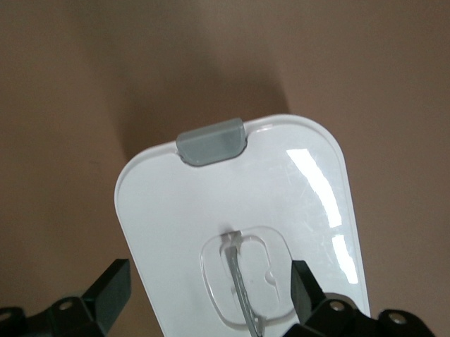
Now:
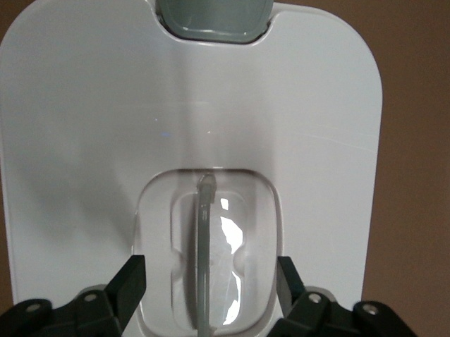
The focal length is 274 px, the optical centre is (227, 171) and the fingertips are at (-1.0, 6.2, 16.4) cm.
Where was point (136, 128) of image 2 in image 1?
[188, 221]
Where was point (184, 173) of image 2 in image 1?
[222, 235]
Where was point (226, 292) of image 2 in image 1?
[266, 295]
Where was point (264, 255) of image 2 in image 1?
[285, 270]
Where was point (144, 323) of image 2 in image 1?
[224, 318]
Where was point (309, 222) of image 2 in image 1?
[309, 246]
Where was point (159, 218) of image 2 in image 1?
[215, 261]
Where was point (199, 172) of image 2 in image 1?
[230, 233]
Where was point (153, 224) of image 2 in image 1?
[213, 265]
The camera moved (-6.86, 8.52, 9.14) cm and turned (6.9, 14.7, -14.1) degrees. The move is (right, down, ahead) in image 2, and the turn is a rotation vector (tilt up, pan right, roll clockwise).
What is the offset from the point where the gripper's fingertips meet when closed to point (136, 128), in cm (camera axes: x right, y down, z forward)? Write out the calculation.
Same point in image 1: (188, 221)
Lens distortion: small
Without the rotation = (188, 221) rotated by (-6.9, -14.7, 14.1) degrees = (93, 240)
Disparity in y = 240 - 128 = 112 px
Pixels from centre = 240 - 171 = 69 px
Depth = (focal length * move down - pixels from centre * move ahead) / disparity = (274 * 8.52 - 69 * 9.14) / 112 = (2334.48 - 630.66) / 112 = 1703.82 / 112 = 15.2 cm
Right of the camera = (x - centre x) * depth / focal length = (136 - 227) * 15.2 / 274 = -5.0 cm
Down from the camera = (y - centre y) * depth / focal length = (128 - 171) * 15.2 / 274 = -2.4 cm
Offset = (right, down, depth) - fingertips = (-5.0, -2.4, 15.2) - (-1.0, 6.2, 16.4) = (-4.0, -8.6, -1.2) cm
Between the fingers? no
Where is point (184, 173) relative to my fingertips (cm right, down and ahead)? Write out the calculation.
Same point in image 1: (222, 235)
Lens distortion: small
Without the rotation = (222, 235) rotated by (-6.9, -14.7, 14.1) degrees = (127, 262)
Disparity in y = 262 - 173 = 89 px
Pixels from centre = 262 - 171 = 91 px
Depth = (focal length * move down - pixels from centre * move ahead) / disparity = (274 * 8.52 - 91 * 9.14) / 89 = (2334.48 - 831.74) / 89 = 1502.74 / 89 = 16.9 cm
Right of the camera = (x - centre x) * depth / focal length = (184 - 227) * 16.9 / 274 = -2.7 cm
Down from the camera = (y - centre y) * depth / focal length = (173 - 171) * 16.9 / 274 = 0.1 cm
Offset = (right, down, depth) - fingertips = (-2.7, 0.1, 16.9) - (-1.0, 6.2, 16.4) = (-1.7, -6.1, 0.5) cm
Between the fingers? no
